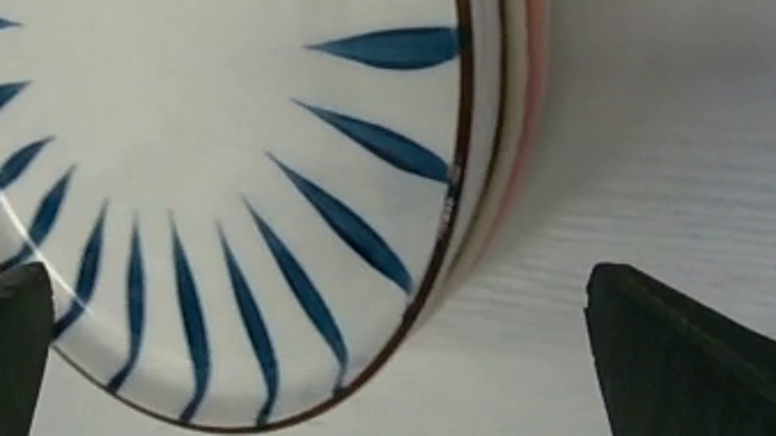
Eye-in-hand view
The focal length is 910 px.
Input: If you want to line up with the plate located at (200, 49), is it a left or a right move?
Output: Left
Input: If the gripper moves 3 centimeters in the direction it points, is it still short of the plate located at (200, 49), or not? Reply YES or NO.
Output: YES
